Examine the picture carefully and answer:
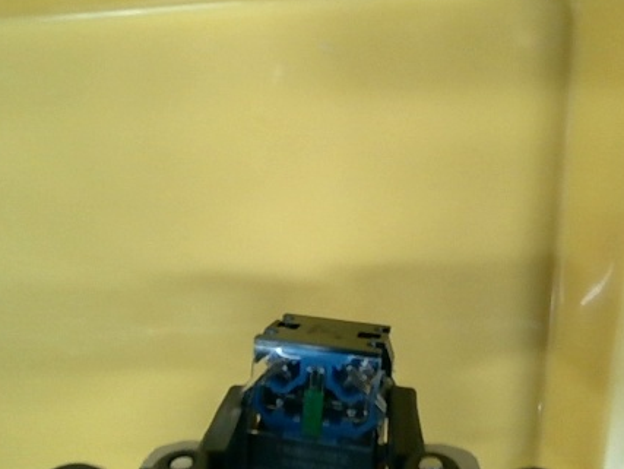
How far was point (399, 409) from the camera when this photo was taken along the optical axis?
14.3 centimetres

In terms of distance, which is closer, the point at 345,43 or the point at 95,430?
the point at 345,43

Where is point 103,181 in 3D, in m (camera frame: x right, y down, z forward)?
(-0.066, -0.017, 0.187)

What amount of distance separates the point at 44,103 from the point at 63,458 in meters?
0.14

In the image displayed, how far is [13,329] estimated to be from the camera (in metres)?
0.21

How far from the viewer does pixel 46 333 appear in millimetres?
212

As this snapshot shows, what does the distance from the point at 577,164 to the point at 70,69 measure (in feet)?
0.52

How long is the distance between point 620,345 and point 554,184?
5.8 cm

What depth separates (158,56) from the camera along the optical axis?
169mm

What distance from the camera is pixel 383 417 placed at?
0.467ft

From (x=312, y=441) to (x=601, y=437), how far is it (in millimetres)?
120

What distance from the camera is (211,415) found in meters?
0.23

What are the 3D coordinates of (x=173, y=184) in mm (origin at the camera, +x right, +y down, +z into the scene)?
(-44, -16, 186)

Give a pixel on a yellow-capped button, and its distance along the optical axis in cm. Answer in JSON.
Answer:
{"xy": [320, 409], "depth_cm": 14.4}

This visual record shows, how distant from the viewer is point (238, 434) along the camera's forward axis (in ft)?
0.46

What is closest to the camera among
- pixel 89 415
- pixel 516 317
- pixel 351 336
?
pixel 351 336

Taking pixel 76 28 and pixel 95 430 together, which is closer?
pixel 76 28

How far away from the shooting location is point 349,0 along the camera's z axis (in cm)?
16.0
